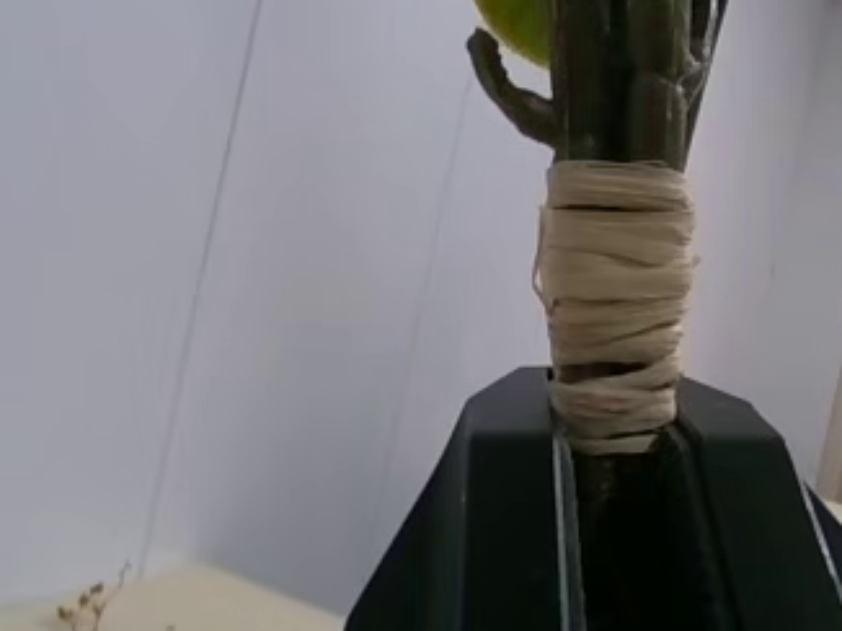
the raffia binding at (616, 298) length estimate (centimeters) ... 2.3
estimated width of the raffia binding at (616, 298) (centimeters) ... 1.1
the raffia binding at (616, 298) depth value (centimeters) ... 7.8
